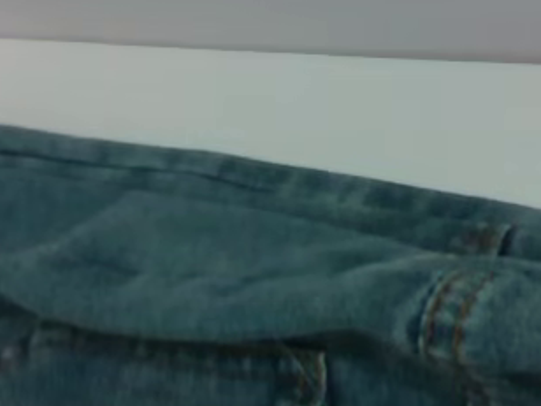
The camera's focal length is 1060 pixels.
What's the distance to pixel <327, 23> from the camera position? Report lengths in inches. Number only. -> 14.5
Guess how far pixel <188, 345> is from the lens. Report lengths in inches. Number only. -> 11.8
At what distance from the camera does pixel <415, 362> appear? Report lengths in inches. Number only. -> 10.4
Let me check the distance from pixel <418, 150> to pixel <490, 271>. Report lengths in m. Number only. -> 0.081
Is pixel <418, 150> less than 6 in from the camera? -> No
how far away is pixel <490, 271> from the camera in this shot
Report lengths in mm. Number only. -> 257
